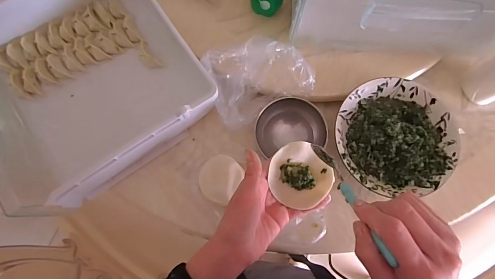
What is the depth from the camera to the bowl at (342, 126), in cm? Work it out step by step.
Edge pixels: (335, 136), (459, 137)
True size across the line of sight ≈ 22.5 cm
Size in pixels = √((459 - 335)² + (137 - 136)²) = 124 px
Focal length ≈ 320 px
Depth = focal length × true size / size in pixels = 320 × 22.5 / 124 = 58.1 cm
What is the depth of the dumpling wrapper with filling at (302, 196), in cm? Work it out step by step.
Edge pixels: (276, 152), (320, 202)
True size across the line of sight ≈ 7.9 cm
Size in pixels = √((320 - 276)² + (202 - 152)²) = 67 px
Depth = focal length × true size / size in pixels = 320 × 7.9 / 67 = 37.7 cm
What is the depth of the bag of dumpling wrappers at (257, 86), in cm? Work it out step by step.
Edge pixels: (215, 105), (314, 72)
True size across the line of sight ≈ 18.7 cm
Size in pixels = √((314 - 215)² + (105 - 72)²) = 104 px
Depth = focal length × true size / size in pixels = 320 × 18.7 / 104 = 57.5 cm
